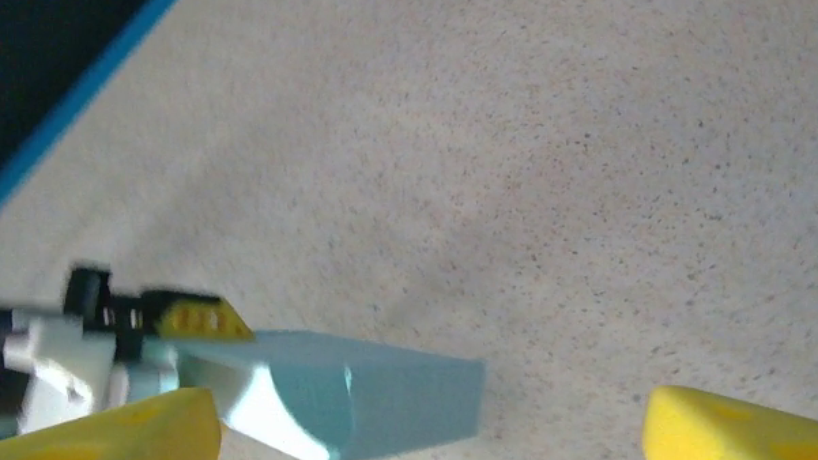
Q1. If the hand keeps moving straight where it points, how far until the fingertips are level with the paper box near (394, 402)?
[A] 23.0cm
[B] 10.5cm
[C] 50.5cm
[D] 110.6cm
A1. [B] 10.5cm

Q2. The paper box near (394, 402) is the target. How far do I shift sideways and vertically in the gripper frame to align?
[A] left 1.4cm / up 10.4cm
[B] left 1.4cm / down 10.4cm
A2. [B] left 1.4cm / down 10.4cm

